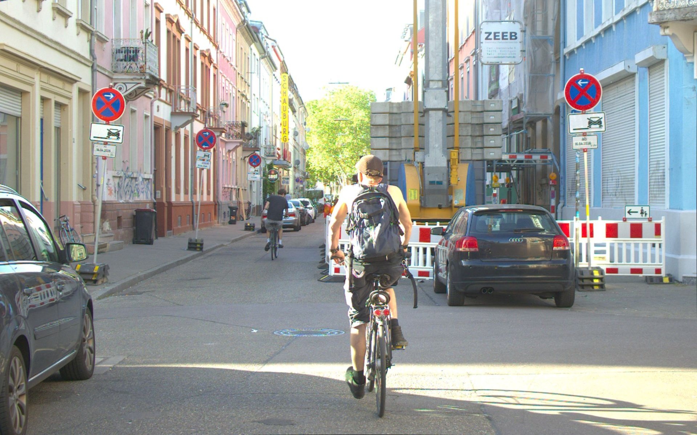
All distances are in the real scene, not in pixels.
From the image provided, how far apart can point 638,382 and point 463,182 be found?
716 inches

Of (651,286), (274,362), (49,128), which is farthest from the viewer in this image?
(49,128)

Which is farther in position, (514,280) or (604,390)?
(514,280)

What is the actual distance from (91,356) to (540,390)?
359cm

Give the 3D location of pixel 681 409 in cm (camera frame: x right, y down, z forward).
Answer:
(245, 143, 911)

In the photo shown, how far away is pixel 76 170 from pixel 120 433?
20.9 metres

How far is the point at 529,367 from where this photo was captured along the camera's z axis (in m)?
11.1

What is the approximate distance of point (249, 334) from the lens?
45.0ft

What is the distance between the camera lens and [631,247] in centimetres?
2486

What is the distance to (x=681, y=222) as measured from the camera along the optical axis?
21177 millimetres

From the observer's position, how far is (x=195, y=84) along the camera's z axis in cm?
4830

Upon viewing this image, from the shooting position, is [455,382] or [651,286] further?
[651,286]

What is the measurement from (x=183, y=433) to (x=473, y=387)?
2.83m

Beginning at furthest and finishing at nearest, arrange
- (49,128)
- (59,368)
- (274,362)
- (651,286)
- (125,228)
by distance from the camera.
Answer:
(125,228), (49,128), (651,286), (274,362), (59,368)

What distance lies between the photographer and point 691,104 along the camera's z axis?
20.9 meters

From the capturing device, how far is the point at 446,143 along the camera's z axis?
28257 millimetres

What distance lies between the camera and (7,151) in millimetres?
22231

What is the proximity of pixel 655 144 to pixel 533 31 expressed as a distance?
366 inches

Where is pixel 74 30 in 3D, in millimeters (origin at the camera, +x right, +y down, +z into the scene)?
(-6030, -4024, 27637)

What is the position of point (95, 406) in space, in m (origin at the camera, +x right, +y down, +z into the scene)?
(-1.81, 1.39, 8.99)

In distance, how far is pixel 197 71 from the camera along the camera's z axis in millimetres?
48628

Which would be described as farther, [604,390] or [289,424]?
[604,390]

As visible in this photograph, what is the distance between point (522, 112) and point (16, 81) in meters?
16.5
